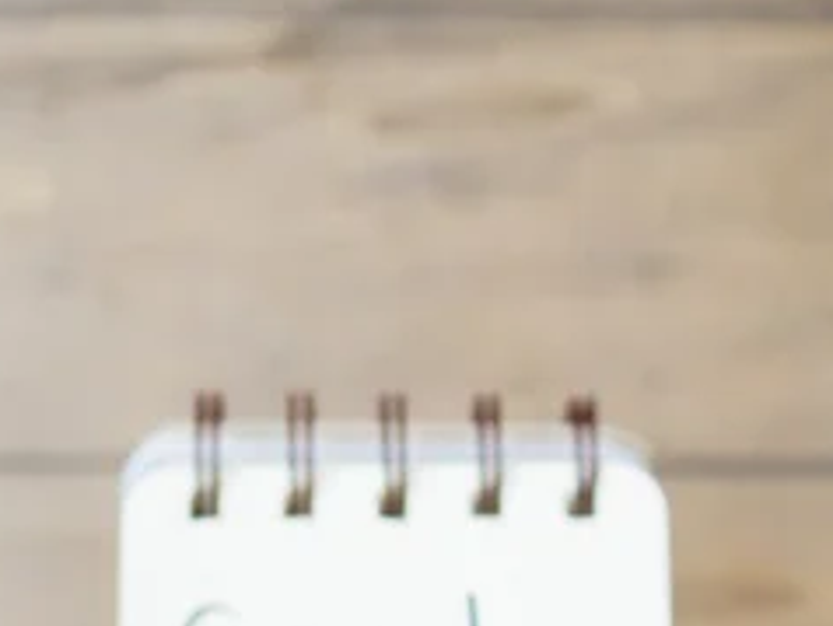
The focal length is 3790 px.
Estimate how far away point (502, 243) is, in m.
0.653
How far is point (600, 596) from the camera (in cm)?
51.3
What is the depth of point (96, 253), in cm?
65.7
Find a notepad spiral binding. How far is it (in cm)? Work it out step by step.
Pixel: (390, 456)
Edges: (194, 452), (596, 456)
Size in pixels = √((596 − 194)² + (456 − 452)²) = 402 px
Physical size ≈ 5.5 cm
Depth = focal length × physical size / size in pixels = 3790 × 5.5 / 402 = 51.9 cm
